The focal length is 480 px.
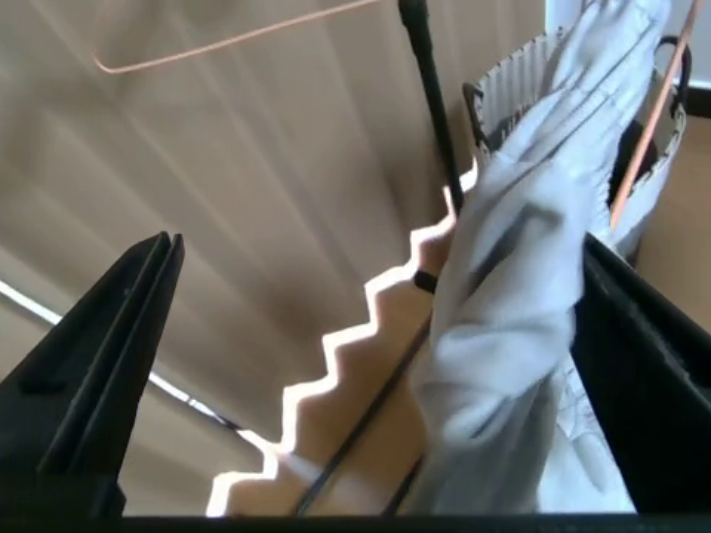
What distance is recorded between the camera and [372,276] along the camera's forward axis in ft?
4.37

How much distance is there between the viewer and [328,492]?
3.745 feet

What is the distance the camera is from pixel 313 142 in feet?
3.09

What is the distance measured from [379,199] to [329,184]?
175 millimetres

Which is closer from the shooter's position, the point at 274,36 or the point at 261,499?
the point at 274,36

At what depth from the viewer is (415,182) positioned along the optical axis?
1.24m

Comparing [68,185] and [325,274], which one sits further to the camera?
[325,274]

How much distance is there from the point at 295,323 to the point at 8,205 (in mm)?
682

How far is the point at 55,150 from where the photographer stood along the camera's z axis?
23.62 inches

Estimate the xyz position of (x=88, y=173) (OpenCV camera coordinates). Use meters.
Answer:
(-0.370, -0.129, 0.644)

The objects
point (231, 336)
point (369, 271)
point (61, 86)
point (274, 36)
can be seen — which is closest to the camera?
point (61, 86)

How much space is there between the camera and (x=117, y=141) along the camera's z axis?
663mm

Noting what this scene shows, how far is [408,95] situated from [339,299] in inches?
19.89

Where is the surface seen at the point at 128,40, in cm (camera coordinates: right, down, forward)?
(-30.0, -29.8, 61.5)

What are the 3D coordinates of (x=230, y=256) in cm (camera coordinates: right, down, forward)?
(-23.8, -1.8, 90.8)

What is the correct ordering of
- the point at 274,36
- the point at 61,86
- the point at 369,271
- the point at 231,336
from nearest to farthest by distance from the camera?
the point at 61,86, the point at 274,36, the point at 231,336, the point at 369,271

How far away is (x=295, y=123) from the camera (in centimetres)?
88.8

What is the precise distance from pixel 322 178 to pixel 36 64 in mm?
560

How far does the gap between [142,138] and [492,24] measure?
3.127 feet

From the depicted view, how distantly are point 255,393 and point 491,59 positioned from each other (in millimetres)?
1045

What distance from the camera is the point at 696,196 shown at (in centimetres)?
119.8

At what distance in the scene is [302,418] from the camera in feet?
4.12

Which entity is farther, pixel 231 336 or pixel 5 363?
pixel 231 336
